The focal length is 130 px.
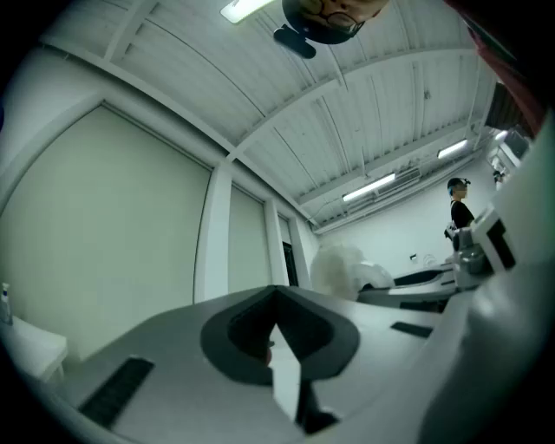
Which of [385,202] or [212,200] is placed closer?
[212,200]

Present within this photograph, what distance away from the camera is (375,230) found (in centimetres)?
309.8

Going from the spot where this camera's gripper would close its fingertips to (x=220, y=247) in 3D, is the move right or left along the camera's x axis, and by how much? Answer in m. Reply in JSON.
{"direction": "left", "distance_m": 0.497}

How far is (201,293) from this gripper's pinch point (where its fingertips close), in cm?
98.4

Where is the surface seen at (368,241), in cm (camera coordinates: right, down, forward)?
(248.1, 52.9, 312.5)

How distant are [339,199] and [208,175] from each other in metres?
2.829

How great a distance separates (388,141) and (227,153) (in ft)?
8.914

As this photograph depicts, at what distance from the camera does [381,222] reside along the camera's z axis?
10.037 feet

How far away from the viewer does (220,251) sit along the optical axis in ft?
3.413

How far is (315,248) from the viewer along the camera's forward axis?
3.317 m

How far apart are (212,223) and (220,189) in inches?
17.06

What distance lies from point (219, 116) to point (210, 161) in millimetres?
549

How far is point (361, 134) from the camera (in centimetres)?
161.0

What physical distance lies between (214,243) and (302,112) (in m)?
1.768

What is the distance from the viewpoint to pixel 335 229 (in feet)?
12.557

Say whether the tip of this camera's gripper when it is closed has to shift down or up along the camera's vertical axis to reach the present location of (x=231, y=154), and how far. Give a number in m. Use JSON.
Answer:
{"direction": "up", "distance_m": 0.902}

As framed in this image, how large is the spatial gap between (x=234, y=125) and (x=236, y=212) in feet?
3.553

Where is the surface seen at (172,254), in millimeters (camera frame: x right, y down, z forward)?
(-796, 244, 813)

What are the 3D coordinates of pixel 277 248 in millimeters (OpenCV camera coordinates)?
(1, 374, 1827)

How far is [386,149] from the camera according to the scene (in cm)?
184.9

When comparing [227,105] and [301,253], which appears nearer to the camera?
[227,105]

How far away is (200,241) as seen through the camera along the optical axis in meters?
1.006

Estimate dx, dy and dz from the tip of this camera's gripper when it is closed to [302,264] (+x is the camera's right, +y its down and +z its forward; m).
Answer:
(0.459, 0.771, 2.311)

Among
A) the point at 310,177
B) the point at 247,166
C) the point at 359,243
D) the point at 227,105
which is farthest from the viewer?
the point at 359,243

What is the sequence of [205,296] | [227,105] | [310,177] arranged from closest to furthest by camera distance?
1. [205,296]
2. [227,105]
3. [310,177]

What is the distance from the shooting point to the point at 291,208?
112.63 inches

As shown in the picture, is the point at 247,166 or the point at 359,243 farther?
the point at 359,243
